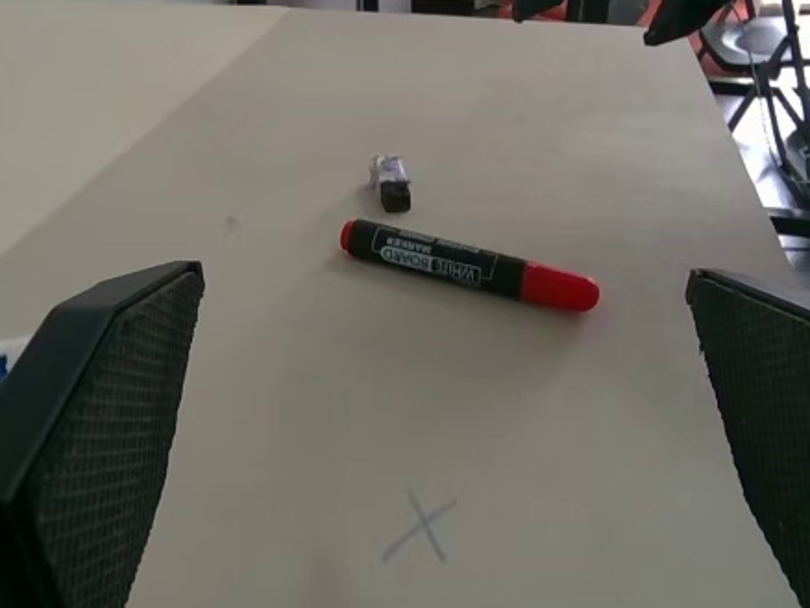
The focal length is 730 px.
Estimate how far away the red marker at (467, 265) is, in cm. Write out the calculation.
Physical size ≈ 12.2 cm
Opposite edges: (341, 234), (599, 299)
Size in the image = √((599 − 341)² + (299 − 234)²) = 266 px
Depth = focal length × physical size / size in the image = 730 × 12.2 / 266 = 33.5 cm
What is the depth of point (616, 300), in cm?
32.6
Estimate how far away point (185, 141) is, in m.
0.47
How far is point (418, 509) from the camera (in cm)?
22.5
